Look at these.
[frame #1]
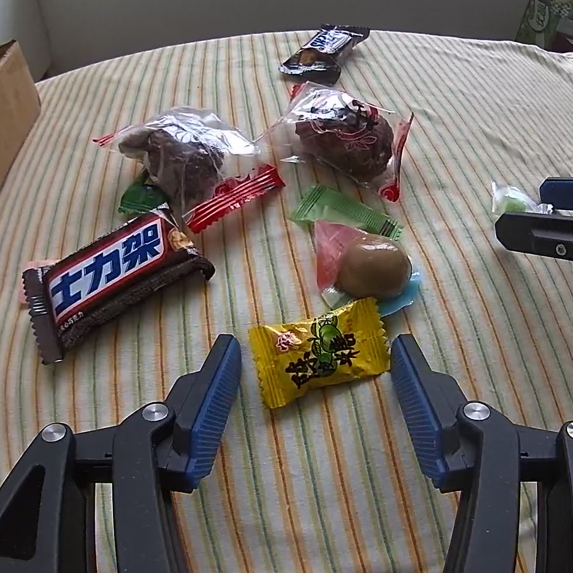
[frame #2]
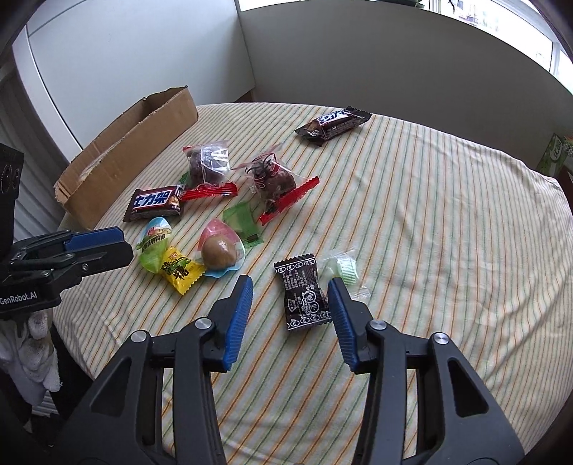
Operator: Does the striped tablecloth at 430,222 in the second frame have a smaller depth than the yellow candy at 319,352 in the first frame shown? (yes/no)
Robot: no
